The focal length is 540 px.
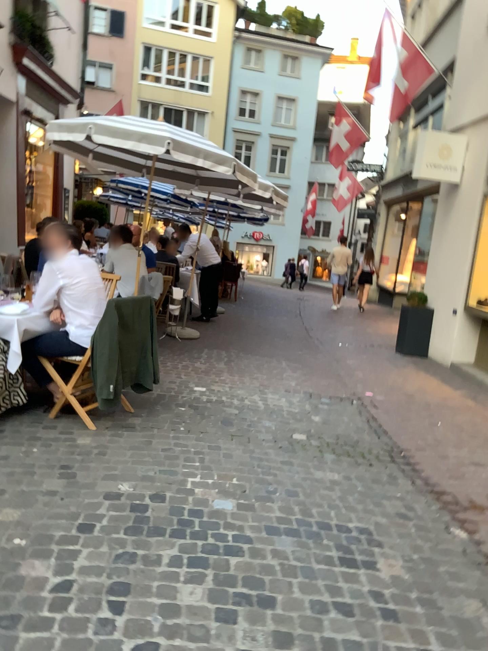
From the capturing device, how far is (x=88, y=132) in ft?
14.3

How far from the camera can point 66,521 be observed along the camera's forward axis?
2.44 m

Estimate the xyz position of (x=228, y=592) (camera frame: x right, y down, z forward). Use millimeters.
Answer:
(-55, 1057, 2096)

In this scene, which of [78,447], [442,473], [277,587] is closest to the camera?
[277,587]

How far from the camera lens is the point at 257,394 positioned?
485 centimetres

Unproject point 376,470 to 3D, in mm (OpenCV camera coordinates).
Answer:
(871, 995, 3555)

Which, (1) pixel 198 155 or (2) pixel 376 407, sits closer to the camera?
(1) pixel 198 155

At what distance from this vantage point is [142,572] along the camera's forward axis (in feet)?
7.04

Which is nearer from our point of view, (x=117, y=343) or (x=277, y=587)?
(x=277, y=587)

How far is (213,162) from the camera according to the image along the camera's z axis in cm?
451

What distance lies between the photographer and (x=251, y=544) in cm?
245

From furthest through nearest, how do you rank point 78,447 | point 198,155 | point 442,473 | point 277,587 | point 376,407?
point 376,407, point 198,155, point 442,473, point 78,447, point 277,587

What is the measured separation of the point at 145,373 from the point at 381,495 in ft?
6.11

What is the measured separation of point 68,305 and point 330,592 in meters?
2.49

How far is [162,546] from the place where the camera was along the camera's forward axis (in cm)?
233

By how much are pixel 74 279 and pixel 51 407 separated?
90 centimetres

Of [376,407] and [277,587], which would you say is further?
[376,407]

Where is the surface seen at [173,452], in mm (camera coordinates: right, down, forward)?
(-430, 822, 3328)

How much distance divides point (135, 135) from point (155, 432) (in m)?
2.30

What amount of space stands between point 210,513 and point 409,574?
3.11 feet

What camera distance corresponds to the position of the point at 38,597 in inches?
76.9

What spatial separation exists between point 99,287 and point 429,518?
8.49 feet

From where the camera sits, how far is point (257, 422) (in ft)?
13.6
